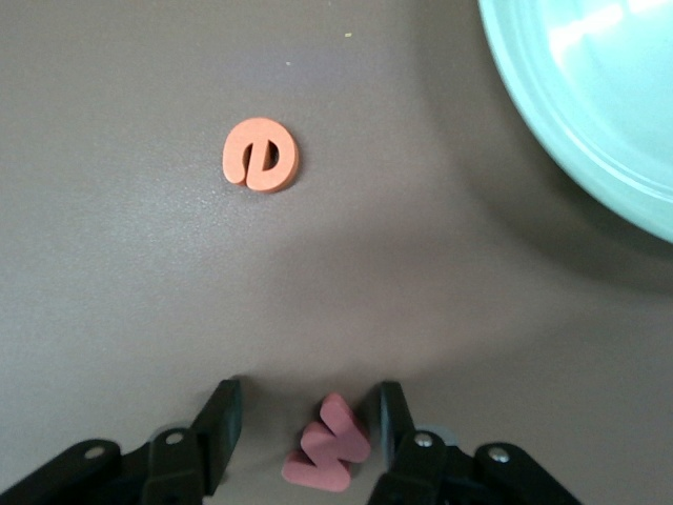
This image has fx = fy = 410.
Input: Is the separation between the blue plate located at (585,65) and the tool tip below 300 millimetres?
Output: yes
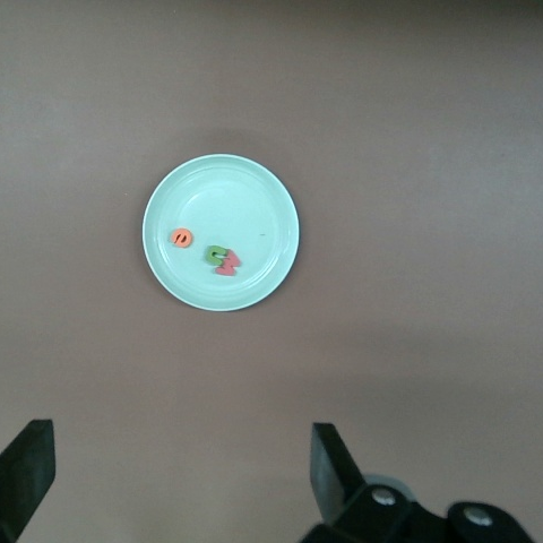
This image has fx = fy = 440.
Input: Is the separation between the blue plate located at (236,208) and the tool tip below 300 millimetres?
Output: no
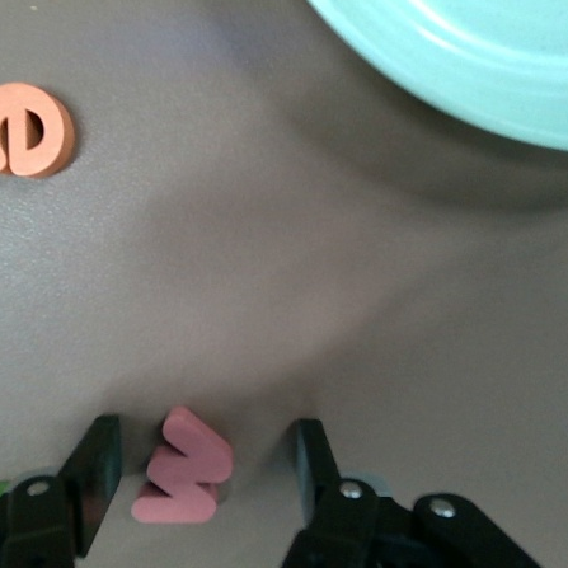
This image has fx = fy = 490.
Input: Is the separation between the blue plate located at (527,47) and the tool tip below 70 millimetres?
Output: no
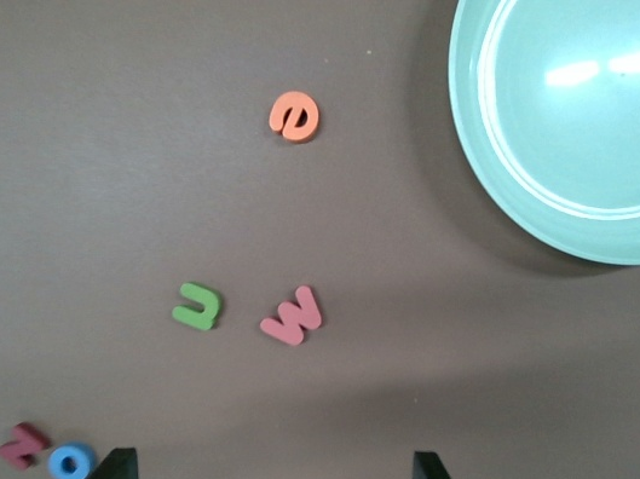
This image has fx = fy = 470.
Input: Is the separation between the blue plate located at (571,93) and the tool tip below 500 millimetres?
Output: yes
